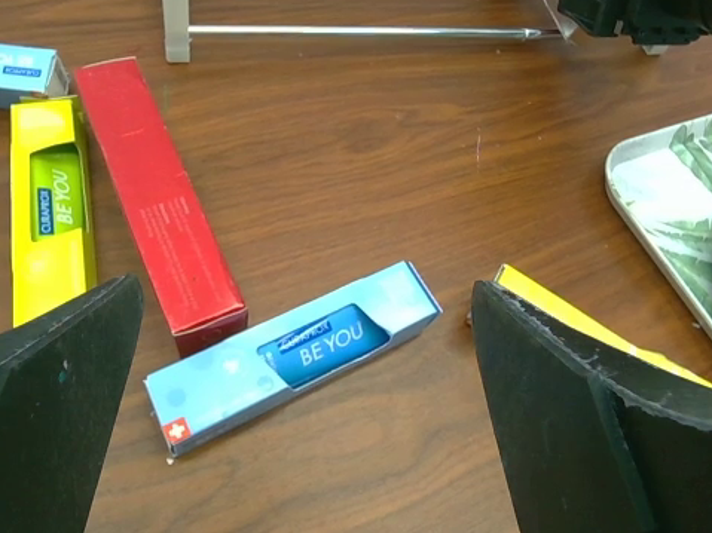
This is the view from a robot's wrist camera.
(1) If I add a logo on one half, which half keeps it off the yellow box at [51, 214], left or right?
[1] right
[2] left
Solution: 1
(2) Would a small pan to the right move the yellow box at [51, 214] closer to the edge of the picture?
[1] no
[2] yes
Solution: 2
